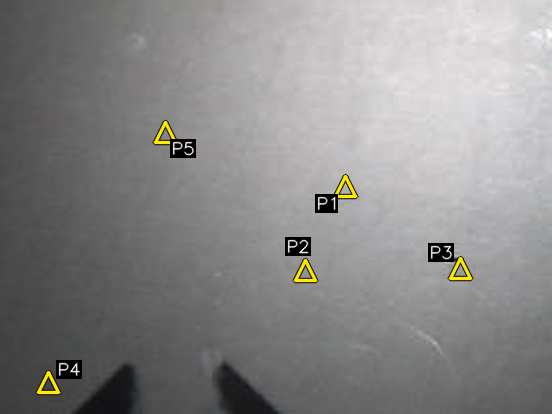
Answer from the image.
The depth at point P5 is 484 millimetres.
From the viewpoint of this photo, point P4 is 413 millimetres away.
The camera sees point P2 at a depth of 448 millimetres.
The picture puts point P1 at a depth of 473 millimetres.
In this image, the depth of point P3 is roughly 453 millimetres.
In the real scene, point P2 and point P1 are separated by 52 millimetres, point to point.
